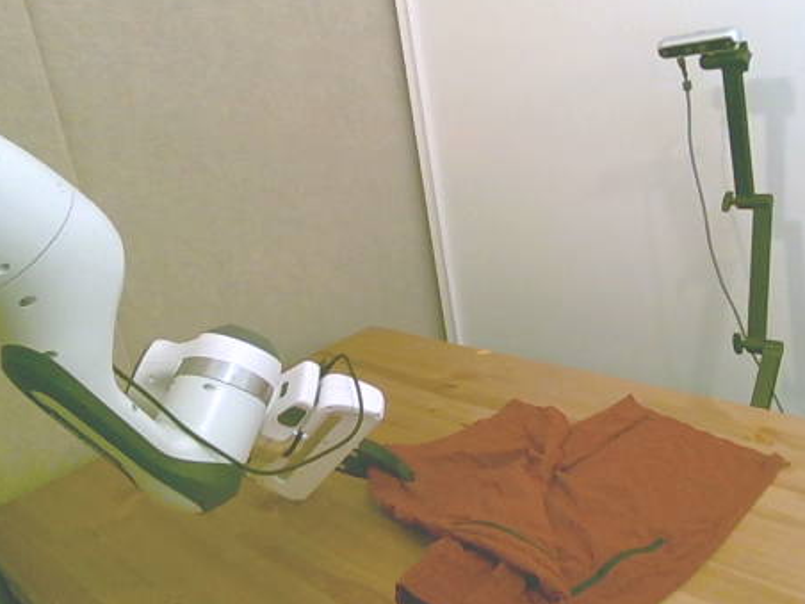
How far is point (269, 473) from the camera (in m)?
0.844
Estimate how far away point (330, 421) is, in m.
0.799
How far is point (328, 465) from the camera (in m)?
0.841
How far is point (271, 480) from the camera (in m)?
0.852
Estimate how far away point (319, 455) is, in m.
0.829
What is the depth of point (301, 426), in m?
0.783
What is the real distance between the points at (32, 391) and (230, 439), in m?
0.176
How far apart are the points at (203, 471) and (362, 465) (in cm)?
25.6
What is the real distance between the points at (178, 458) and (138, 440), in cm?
4.6
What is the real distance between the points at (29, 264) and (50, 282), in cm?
2.0
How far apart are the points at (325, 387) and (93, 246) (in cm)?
32.1
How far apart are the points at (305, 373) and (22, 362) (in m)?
0.306
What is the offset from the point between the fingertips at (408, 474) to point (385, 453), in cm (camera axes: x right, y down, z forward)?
-2.6, -3.3, -2.1
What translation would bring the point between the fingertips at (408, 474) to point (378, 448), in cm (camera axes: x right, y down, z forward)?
-3.5, -4.1, -2.5
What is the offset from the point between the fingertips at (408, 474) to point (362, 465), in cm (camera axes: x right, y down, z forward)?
-5.3, -2.1, -3.2
